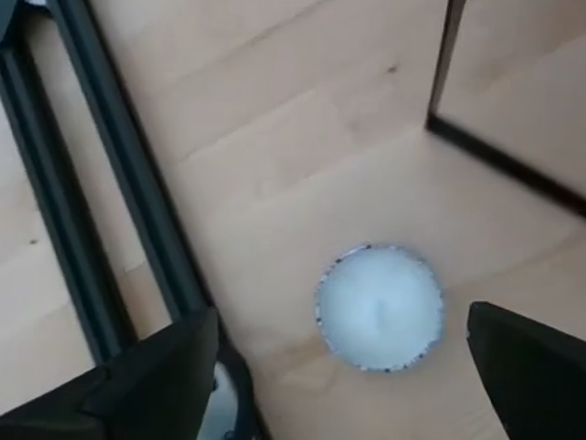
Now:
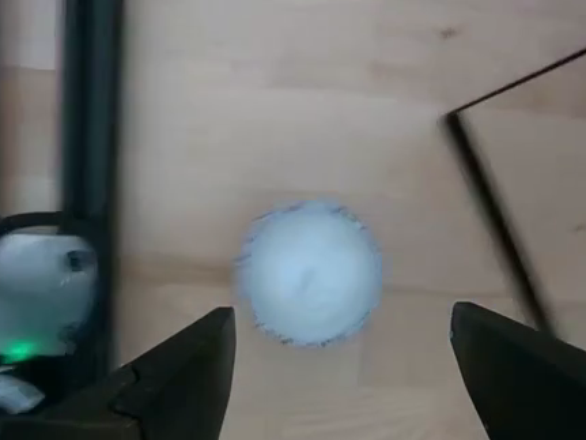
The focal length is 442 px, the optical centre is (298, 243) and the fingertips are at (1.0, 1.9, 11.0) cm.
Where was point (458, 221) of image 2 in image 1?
[491, 196]
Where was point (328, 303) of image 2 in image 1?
[411, 321]
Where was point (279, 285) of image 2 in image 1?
[360, 327]
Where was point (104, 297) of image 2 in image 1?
[249, 404]
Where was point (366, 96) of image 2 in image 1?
[356, 151]
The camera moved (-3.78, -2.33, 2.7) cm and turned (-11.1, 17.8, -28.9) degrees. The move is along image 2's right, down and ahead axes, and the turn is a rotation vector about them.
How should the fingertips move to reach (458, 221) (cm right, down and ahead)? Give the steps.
Same point in image 1: (491, 196)
Lens distortion: small
Corrected for the turn = (491, 196) rotated by (11.1, -17.8, 28.9) degrees = (369, 179)
Parallax in x = 369 − 458 = -89 px
Pixels from centre = 369 − 298 = 71 px
Depth = (focal length × move right − pixels from centre × move ahead) / parallax = (442 × (-3.78) − 71 × 2.7) / (-89) = (-1670.76 − 191.7) / (-89) = -1862.46 / (-89) = 20.9 cm
Right of the camera = (x − centre x) × depth / focal length = (458 − 298) × 20.9 / 442 = 7.6 cm
Down from the camera = (y − centre y) × depth / focal length = (221 − 243) × 20.9 / 442 = -1.0 cm
From the fingertips = (right, down, depth) − fingertips = (7.6, -1.0, 20.9) − (1.0, 1.9, 11.0) = (6.6, -2.9, 9.9) cm
If I closed now, would that point be between the fingertips? no
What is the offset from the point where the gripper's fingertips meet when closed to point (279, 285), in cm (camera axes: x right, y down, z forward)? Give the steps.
Same point in image 1: (360, 327)
Lens distortion: small
Corrected for the turn = (360, 327) rotated by (11.1, -17.8, 28.9) degrees = (200, 229)
Parallax in x = 200 − 279 = -79 px
Pixels from centre = 200 − 298 = -98 px
Depth = (focal length × move right − pixels from centre × move ahead) / parallax = (442 × (-3.78) − (-98) × 2.7) / (-79) = (-1670.76 − (-264.6)) / (-79) = -1406.16 / (-79) = 17.8 cm
Right of the camera = (x − centre x) × depth / focal length = (279 − 298) × 17.8 / 442 = -0.8 cm
Down from the camera = (y − centre y) × depth / focal length = (285 − 243) × 17.8 / 442 = 1.7 cm
From the fingertips = (right, down, depth) − fingertips = (-0.8, 1.7, 17.8) − (1.0, 1.9, 11.0) = (-1.8, -0.2, 6.8) cm
If I closed now, would that point be between the fingertips? no
